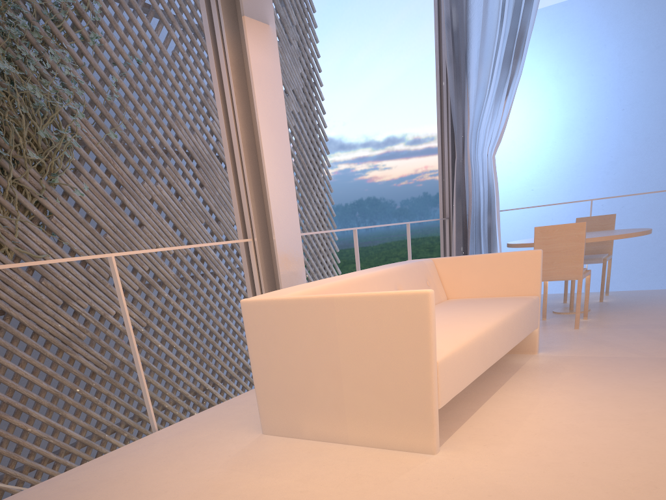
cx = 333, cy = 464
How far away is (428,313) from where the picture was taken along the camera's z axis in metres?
1.06

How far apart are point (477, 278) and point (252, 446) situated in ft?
3.60

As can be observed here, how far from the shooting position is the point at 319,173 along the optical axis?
5.13 m

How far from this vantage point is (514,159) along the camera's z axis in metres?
8.32

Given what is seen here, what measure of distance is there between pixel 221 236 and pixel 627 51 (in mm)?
6915

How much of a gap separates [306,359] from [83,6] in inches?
112

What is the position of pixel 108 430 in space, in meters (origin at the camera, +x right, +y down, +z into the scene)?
(-1.35, -0.21, 3.22)

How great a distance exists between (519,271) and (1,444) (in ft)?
8.15

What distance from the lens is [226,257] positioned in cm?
399

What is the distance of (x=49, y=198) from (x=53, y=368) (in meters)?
0.85

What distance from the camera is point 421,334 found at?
1.09 metres

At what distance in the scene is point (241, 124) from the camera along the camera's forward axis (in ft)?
5.52

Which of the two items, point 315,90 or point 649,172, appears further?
point 649,172

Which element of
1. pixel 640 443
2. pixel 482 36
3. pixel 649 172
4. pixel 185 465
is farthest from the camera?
pixel 649 172

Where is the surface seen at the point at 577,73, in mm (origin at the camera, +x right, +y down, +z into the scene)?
(3434, -5494, 7504)

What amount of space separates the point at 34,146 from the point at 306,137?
2961 mm

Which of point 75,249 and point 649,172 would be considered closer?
point 75,249

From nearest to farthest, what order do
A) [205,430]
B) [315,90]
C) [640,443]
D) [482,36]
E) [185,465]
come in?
[640,443], [185,465], [205,430], [482,36], [315,90]

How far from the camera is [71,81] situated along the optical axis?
293cm

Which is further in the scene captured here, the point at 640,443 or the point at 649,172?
the point at 649,172

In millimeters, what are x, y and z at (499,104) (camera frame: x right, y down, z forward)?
(892, -1935, 2872)

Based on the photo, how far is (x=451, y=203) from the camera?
3.19 m

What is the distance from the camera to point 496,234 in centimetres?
312
